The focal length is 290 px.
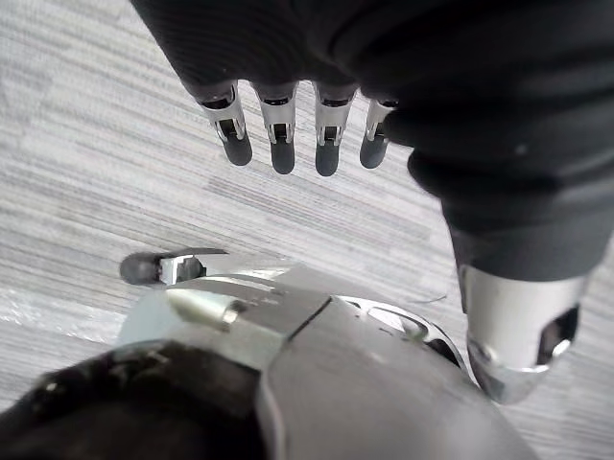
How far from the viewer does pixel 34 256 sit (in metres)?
0.472

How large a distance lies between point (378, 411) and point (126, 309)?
22.03 inches

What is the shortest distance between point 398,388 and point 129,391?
7.3 cm

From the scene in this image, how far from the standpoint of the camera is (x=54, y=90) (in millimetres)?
476

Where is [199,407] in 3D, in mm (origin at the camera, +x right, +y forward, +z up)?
(-28, 71, -41)

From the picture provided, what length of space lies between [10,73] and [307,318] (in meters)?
0.666

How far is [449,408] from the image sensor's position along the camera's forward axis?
0.281ft

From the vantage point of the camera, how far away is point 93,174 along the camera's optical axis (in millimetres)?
490

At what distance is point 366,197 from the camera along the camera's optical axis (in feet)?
2.047

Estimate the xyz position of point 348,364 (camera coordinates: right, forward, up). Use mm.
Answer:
(10, 93, -40)

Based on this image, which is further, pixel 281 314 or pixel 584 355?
pixel 584 355

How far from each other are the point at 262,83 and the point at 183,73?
24mm

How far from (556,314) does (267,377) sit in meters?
0.074

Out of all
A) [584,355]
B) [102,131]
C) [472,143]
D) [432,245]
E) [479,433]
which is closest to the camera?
[472,143]

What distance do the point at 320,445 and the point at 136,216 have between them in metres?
0.548

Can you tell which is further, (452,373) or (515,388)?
(452,373)

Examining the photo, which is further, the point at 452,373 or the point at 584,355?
the point at 584,355

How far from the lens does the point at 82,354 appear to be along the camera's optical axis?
19.50 inches

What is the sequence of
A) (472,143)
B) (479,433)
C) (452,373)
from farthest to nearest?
(452,373) → (479,433) → (472,143)

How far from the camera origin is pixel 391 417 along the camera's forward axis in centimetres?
7.5

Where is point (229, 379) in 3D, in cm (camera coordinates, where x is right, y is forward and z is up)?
(-2.4, 8.0, -3.9)

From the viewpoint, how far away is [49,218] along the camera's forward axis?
47.6 cm

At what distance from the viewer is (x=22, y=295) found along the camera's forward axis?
473mm
